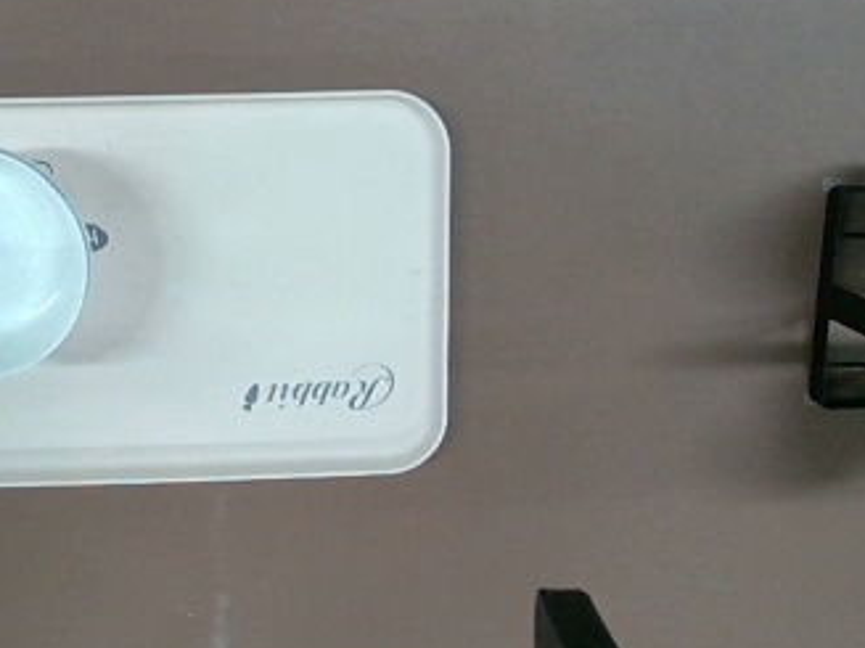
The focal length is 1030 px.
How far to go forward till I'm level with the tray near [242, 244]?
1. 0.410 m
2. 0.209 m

1.

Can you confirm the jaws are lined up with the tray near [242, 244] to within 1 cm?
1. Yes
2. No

2.

